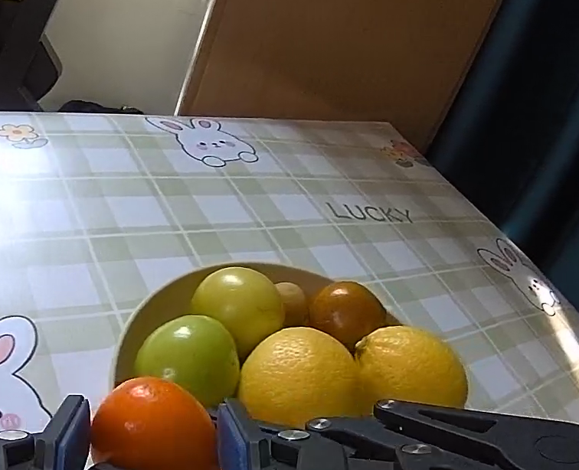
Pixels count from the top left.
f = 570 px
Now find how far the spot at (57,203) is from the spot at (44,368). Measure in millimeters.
130 millimeters
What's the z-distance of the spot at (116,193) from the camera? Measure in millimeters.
372 millimeters
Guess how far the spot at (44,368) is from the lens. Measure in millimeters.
243 millimeters
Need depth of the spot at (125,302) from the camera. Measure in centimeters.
29.8 centimeters
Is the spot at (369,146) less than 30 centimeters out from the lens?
No
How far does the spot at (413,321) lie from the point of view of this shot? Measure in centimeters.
39.0 centimeters
